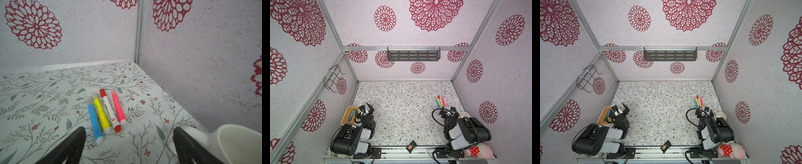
| the red pen cap located at (103, 92) horizontal offset from tool tip | left by 3 inches |
| left or right from the gripper to the white mug located at (215, 143) | right |
| estimated depth of the red pen cap located at (103, 92) | 11 inches |
| Image vertical correction to aim the fingers at the white mug located at (215, 143) | down |
